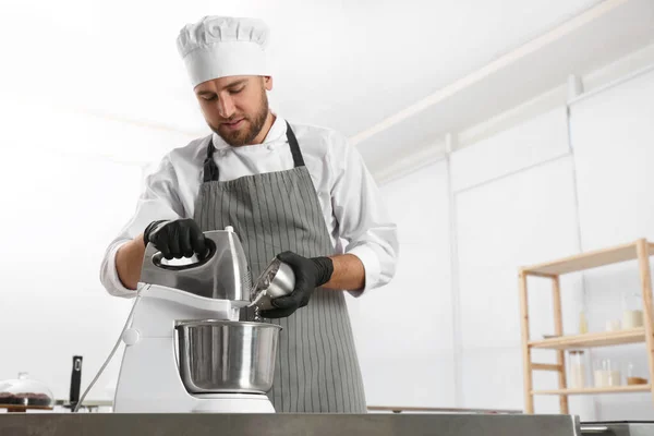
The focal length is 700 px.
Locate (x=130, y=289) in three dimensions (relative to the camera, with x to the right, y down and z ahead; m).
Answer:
(-0.35, 0.13, 1.24)

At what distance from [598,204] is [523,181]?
65 centimetres

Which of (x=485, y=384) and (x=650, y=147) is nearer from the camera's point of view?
(x=650, y=147)

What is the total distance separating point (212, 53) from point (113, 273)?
1.68ft

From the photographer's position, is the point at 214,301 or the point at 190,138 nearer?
the point at 214,301

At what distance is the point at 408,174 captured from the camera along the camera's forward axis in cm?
587

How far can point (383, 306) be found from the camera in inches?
234

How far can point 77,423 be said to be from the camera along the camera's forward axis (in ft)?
1.77

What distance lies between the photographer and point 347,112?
531cm

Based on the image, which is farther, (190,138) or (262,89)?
(190,138)

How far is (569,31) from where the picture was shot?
397 centimetres

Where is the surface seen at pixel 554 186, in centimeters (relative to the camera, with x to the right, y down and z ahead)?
(145, -20, 445)

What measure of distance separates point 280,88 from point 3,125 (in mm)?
2078

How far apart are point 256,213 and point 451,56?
3348mm

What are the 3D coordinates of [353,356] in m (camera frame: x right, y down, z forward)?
(0.05, 0.28, 1.40)

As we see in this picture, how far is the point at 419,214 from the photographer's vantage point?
18.7 ft

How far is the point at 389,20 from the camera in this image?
4105 millimetres

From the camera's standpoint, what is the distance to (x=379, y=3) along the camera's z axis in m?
3.95

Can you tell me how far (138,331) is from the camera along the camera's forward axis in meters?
0.86

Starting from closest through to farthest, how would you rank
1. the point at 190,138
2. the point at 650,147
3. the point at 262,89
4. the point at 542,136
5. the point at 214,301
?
1. the point at 214,301
2. the point at 262,89
3. the point at 650,147
4. the point at 542,136
5. the point at 190,138

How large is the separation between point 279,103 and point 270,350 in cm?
450

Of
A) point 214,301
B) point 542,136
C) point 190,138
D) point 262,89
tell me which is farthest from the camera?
point 190,138

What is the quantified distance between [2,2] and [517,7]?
2.92 meters
